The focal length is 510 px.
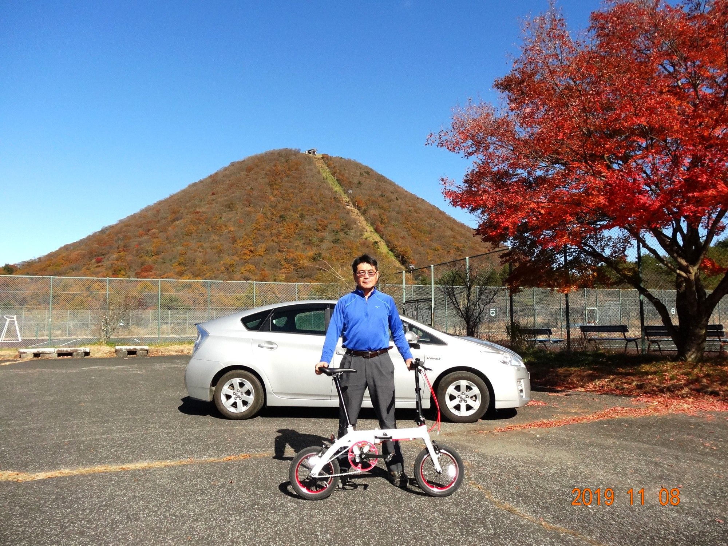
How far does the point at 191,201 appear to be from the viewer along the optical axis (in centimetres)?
6700

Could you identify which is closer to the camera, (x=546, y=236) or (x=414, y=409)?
(x=414, y=409)

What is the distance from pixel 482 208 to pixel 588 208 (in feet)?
6.93

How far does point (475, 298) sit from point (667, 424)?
9269 mm

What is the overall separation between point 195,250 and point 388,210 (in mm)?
34412

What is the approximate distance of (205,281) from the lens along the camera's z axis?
1972 centimetres

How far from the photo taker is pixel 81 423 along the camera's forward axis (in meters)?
6.30

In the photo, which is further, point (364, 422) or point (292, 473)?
point (364, 422)

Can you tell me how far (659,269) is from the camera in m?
25.7

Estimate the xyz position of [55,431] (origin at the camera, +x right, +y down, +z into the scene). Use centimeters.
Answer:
(-353, 182, 586)

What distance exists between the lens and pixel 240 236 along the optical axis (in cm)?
5659

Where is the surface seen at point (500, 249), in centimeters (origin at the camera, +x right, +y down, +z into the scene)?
(328, -56, 1233)

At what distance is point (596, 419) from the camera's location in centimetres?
668

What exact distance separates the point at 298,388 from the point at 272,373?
1.23 feet

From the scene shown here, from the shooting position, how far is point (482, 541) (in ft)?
10.2

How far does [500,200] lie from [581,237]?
6.54 ft

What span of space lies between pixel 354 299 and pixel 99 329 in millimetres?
18723

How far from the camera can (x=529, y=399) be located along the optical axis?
6.46 meters

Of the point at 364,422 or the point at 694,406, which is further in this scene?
the point at 694,406

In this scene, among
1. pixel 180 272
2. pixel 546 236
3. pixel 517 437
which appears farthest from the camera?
pixel 180 272

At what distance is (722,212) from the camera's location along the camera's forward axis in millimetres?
9156

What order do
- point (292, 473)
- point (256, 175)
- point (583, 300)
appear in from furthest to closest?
point (256, 175) → point (583, 300) → point (292, 473)

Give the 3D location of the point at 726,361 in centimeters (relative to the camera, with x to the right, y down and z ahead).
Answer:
(708, 174, 1002)
